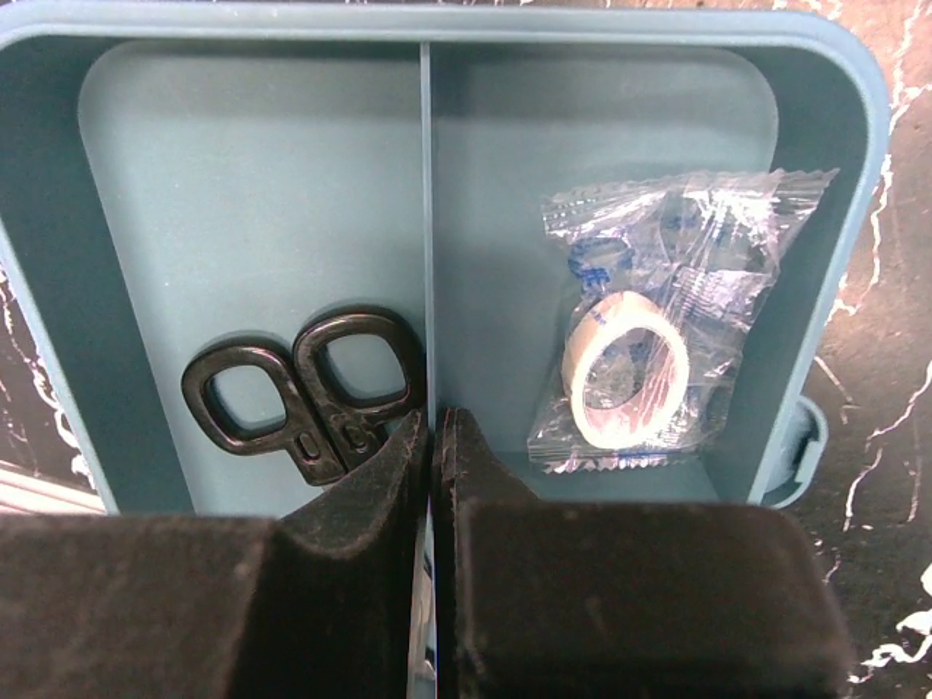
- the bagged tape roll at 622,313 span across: 3 centimeters
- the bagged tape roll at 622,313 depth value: 12 centimeters
